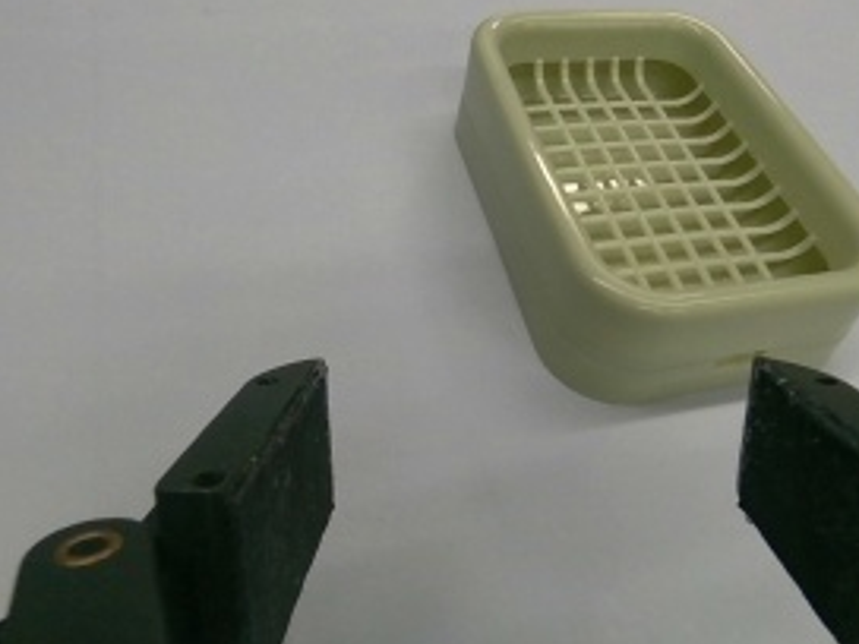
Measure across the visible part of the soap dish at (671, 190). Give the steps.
True size ≈ 9.2 cm
Opposite edges: (500, 250), (810, 133)
Size in pixels = sqrt((810 - 500)^2 + (250 - 133)^2) = 331 px
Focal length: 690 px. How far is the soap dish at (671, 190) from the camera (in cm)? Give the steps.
Depth = focal length * true size / size in pixels = 690 * 9.2 / 331 = 19.2 cm
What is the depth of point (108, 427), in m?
0.148
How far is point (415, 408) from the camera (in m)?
0.160
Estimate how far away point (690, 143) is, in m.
0.206
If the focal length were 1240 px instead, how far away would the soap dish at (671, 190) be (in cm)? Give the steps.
Depth = focal length * true size / size in pixels = 1240 * 9.2 / 331 = 34.5 cm
